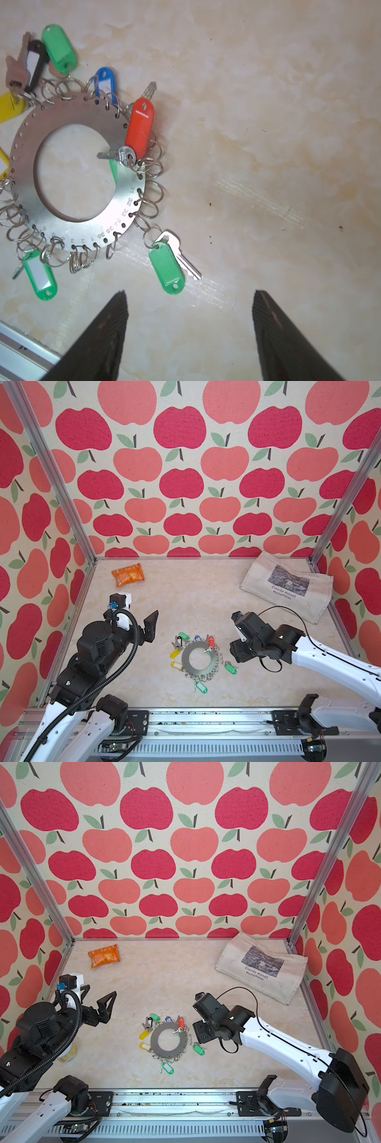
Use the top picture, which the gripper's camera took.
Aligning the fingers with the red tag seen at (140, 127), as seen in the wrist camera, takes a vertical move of 1.8 in up.
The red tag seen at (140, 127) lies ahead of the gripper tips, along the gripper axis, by 4.6 in.
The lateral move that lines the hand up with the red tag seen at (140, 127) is 1.5 in to the left.
